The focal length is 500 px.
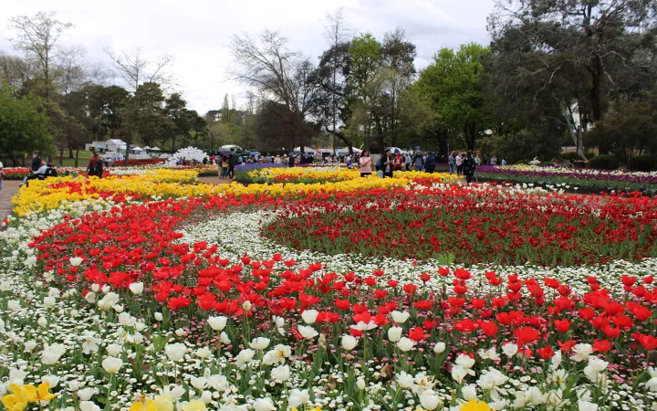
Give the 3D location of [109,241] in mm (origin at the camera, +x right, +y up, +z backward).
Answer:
(-2834, -467, -6461)

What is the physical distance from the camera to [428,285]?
4836 mm

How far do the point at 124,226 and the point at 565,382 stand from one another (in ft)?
20.4

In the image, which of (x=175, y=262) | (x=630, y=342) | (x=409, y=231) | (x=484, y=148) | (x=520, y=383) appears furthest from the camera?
(x=484, y=148)

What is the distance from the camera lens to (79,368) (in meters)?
2.98

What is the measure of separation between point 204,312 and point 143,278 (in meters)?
1.37

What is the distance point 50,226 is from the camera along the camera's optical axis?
24.2 feet

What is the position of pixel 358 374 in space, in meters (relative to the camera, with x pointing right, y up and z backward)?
(0.17, -0.98, -2.87)

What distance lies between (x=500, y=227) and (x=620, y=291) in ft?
9.84

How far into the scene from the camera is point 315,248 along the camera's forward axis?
691 cm

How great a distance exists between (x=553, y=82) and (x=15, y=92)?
3972 cm

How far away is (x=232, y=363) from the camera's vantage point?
9.93ft

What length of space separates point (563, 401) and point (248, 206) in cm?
915

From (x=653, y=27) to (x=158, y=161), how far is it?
42.8 m

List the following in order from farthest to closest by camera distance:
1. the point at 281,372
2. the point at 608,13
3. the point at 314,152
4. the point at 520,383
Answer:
the point at 314,152 > the point at 608,13 > the point at 520,383 > the point at 281,372

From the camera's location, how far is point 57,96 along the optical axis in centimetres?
3809

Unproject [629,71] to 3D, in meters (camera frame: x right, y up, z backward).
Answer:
(16.14, 7.18, -26.75)

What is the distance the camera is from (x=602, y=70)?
27.7m

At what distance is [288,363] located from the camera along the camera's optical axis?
3.08 m

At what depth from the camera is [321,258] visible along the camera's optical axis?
20.7 feet

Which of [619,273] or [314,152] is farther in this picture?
[314,152]

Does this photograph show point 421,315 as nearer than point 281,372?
No

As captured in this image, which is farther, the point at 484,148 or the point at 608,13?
the point at 484,148
